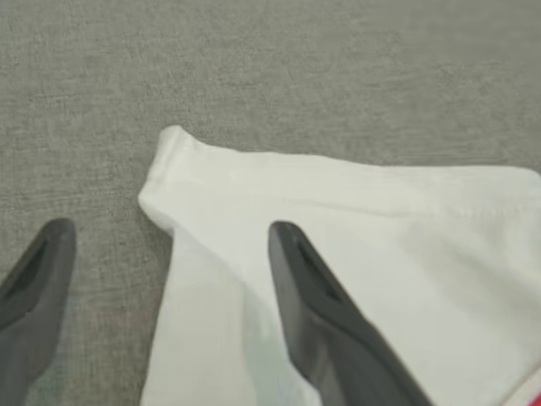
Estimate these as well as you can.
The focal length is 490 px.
Between the spot at pixel (x=433, y=99) and the spot at pixel (x=214, y=130), the object deeper in the scene is the spot at pixel (x=433, y=99).
The range from the camera to the spot at pixel (x=134, y=164) is 15 cm.
In camera coordinates, the spot at pixel (x=92, y=144) has a depth of 15 cm.
The spot at pixel (x=92, y=144) and the spot at pixel (x=214, y=130) sit about 4 cm from each other.
Along the camera's viewing axis, the spot at pixel (x=511, y=390) is 14 cm out.
The z-distance from the camera to the spot at pixel (x=171, y=255) is 13 cm.
The spot at pixel (x=212, y=145) appears at a camera distance of 16 cm.
